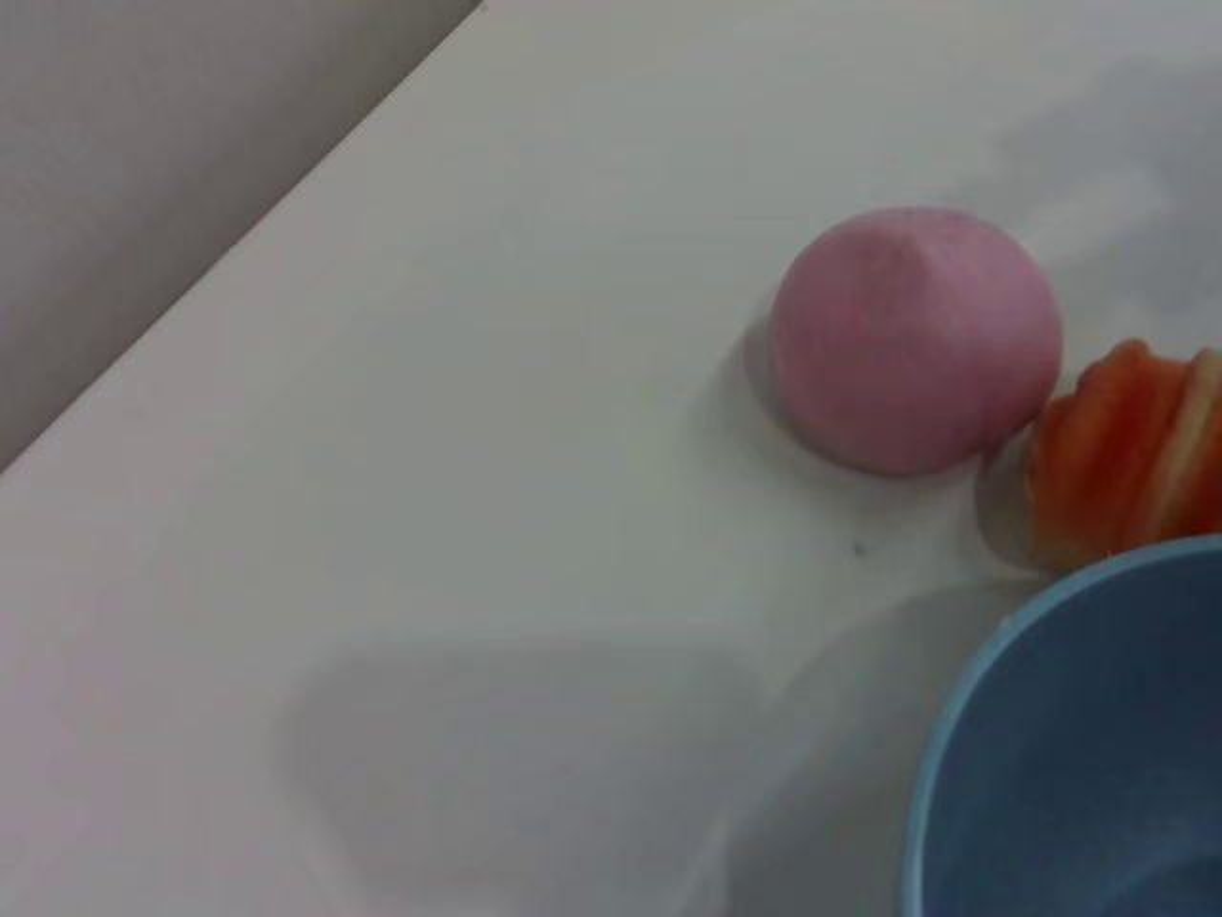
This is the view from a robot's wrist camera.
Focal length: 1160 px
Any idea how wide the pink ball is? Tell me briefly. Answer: Somewhere near 6.4 cm.
